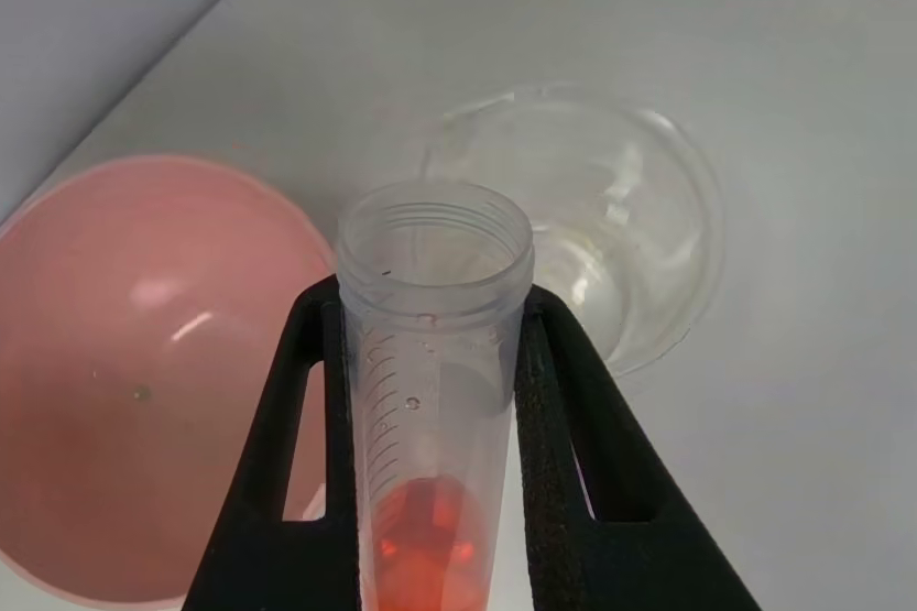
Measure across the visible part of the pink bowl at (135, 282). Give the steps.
Physical size ~ 14.7 cm
Edges: (15, 569), (200, 161)
Size in pixels = sqrt((200 - 15)**2 + (569 - 161)**2) = 448 px
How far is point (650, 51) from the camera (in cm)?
29.5
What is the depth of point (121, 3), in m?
0.300
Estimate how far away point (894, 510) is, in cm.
25.3
